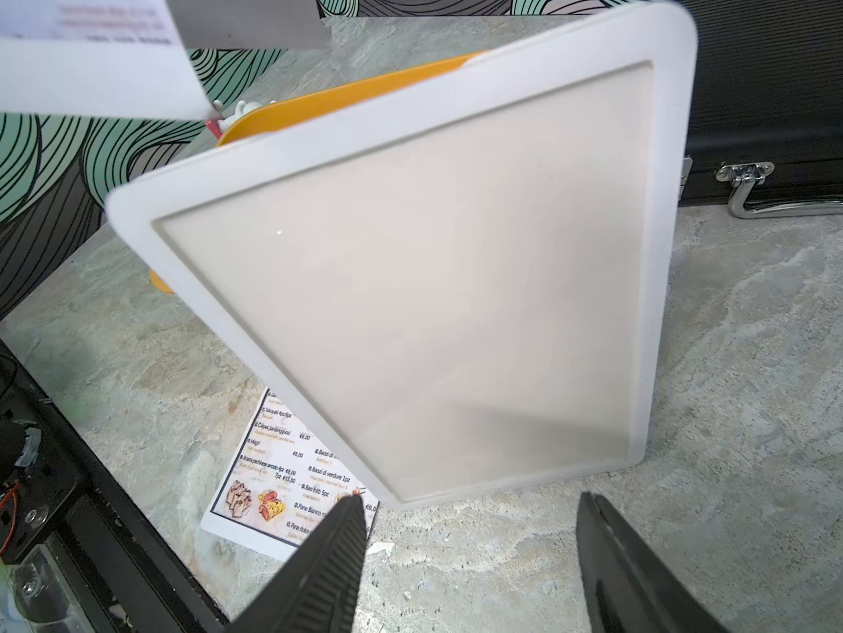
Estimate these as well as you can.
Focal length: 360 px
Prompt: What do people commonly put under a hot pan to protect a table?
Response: A trivet

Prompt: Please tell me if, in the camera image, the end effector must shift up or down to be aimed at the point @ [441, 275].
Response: Up.

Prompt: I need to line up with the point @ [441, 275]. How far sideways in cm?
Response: Left: 0.8 cm.

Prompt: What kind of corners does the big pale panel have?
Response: Rounded corners

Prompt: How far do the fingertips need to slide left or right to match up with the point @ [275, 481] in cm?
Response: Left: 14.3 cm.

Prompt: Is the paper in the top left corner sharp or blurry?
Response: Blurry

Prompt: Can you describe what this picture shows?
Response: A white-framed panel stands tilted above a grey stone-look surface, with a printed menu sheet partly under it, a black case behind it and two dark gripper fingers at the bottom edge.

